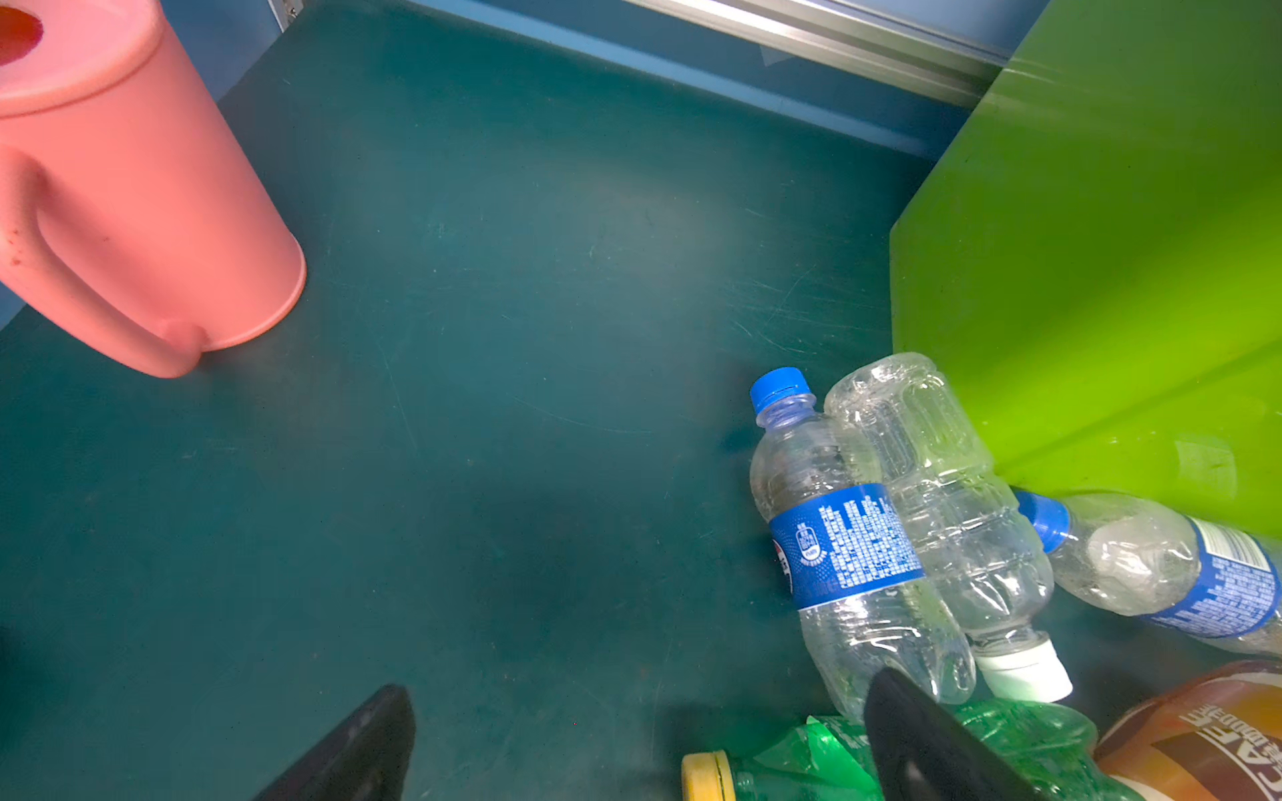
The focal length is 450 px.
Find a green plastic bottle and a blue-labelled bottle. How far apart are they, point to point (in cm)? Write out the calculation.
Green plastic bottle: pixel (816, 765), depth ≈ 18.8 cm
Blue-labelled bottle: pixel (879, 621), depth ≈ 18.3 cm
Difference in the image plane ≈ 6.3 cm
Depth difference = 18.8 − 18.3 = 0.5 cm
Distance = √(difference in the image plane² + depth difference²) = √(6.3² + 0.5²) = 6.3 cm
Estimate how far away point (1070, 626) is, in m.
0.254
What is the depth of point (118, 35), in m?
0.150
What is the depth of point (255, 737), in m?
0.175
